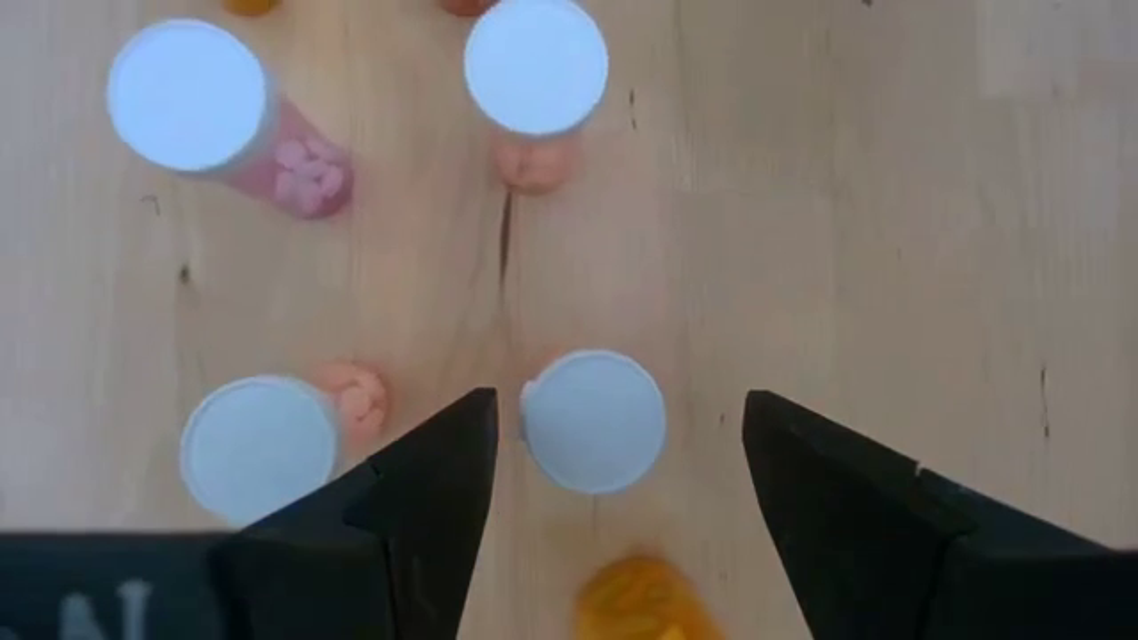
Input: Would a 2 inches slot accommodate the pink white-capped bottle seen at (x=203, y=116) widthwise?
Output: Yes.
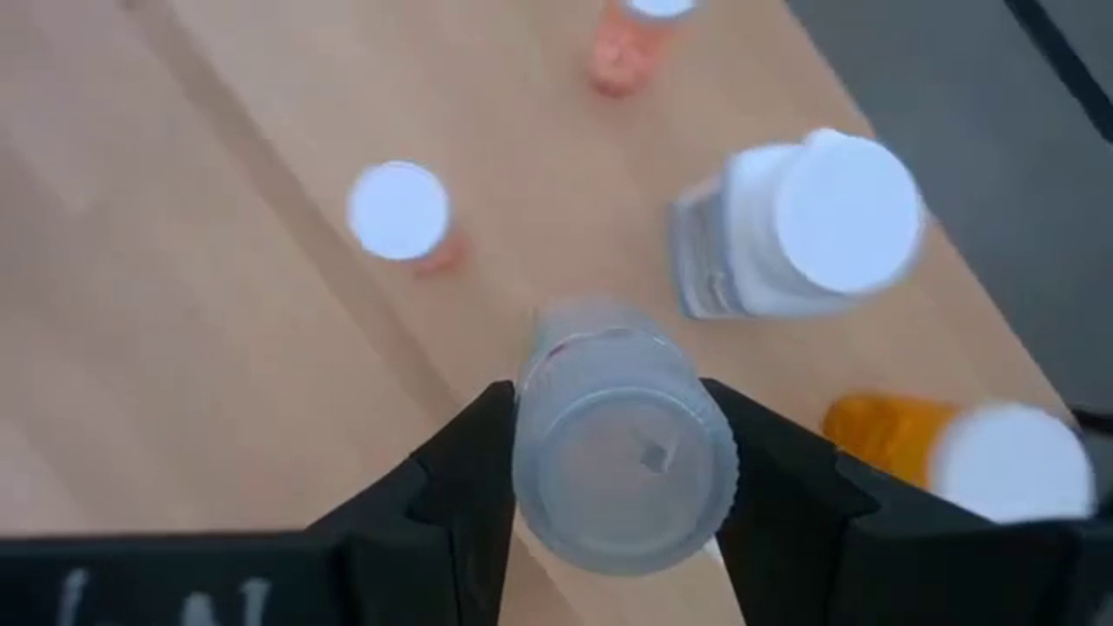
Input: Would a 0.83 inches slot accommodate the white bottle seen at (x=797, y=232) widthwise?
Output: No.
